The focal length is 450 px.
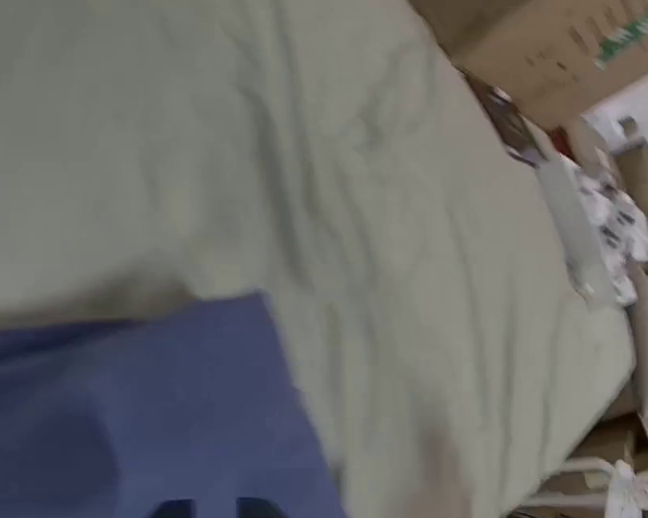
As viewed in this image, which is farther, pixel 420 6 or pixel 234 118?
pixel 420 6

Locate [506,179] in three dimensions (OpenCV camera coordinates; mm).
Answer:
(272, -120, 648)

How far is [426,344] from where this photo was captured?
1.156 feet

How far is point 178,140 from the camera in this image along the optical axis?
265mm

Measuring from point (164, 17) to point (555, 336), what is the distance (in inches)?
22.58

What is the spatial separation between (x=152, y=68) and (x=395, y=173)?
0.766 ft

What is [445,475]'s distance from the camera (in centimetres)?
31.5

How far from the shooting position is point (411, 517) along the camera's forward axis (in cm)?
27.7

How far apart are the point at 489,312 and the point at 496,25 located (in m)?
0.512

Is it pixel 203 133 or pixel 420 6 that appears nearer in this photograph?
pixel 203 133

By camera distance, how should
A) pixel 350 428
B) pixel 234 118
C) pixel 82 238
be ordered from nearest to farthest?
pixel 82 238
pixel 350 428
pixel 234 118

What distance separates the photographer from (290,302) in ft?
0.894

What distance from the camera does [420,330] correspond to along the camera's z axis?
35.3 centimetres

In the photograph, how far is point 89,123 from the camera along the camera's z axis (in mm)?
228

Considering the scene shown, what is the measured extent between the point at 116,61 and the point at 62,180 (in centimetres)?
10.4

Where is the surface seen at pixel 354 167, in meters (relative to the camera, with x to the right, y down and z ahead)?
(0.026, -0.076, 0.377)

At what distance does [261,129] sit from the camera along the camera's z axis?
0.319 m

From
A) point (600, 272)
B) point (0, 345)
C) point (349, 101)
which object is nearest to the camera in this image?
point (0, 345)

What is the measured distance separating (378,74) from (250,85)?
213 millimetres

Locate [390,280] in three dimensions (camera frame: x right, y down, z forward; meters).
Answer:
(0.051, 0.015, 0.349)

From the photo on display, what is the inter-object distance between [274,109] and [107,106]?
0.437ft

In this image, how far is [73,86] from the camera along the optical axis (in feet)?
0.754

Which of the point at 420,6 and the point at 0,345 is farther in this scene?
the point at 420,6
